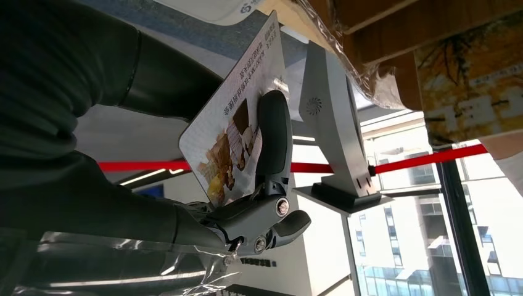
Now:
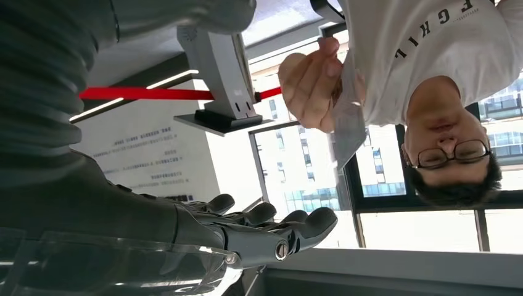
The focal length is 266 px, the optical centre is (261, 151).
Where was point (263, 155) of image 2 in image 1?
[353, 226]
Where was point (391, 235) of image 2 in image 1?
out of view
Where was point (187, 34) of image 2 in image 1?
[309, 109]
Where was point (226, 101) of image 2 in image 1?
[348, 176]
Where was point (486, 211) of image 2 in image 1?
out of view
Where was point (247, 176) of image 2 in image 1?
[335, 248]
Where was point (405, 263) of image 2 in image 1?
out of view
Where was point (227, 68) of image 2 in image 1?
[348, 142]
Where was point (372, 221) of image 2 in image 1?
out of view
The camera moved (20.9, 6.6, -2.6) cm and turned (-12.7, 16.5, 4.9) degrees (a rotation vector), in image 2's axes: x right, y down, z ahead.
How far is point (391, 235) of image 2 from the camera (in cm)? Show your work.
Match in image 1: out of view, so can't triangulate
Depth ≈ 391.6 cm
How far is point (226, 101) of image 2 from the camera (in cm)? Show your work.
Match in image 1: (348, 176)
Lens distortion: small
Without the rotation = (348, 176) rotated by (12.7, -16.5, -4.9) degrees = (268, 113)
Shift in x = 268 − 226 = 42 px
Pixels from centre = 268 − 261 = 7 px
Depth = (focal length × move right − pixels from centre × move ahead) ÷ shift = (266 × 20.9 − 7 × (-2.6)) ÷ 42 = (5559.4 − (-18.2)) ÷ 42 = 5577.6 ÷ 42 = 132.8 cm
